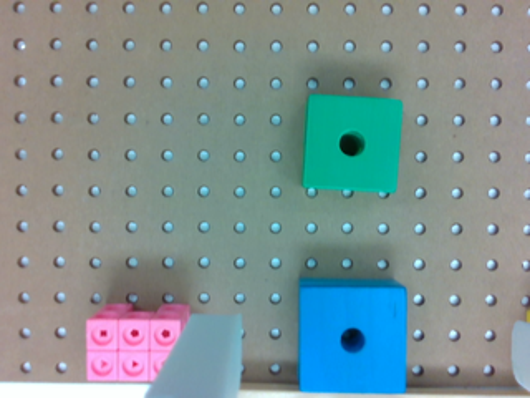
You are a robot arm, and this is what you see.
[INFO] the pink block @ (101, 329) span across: 0.7 in
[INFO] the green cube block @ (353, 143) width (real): 2.4 in
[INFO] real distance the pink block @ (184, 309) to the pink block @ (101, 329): 2.1 in
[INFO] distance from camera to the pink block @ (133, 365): 12.8 in
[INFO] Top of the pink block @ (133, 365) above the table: 1.5 in
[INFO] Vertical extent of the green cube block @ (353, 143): 1.2 in
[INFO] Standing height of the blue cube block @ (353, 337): 1.3 in
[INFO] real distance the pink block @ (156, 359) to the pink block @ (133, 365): 0.6 in
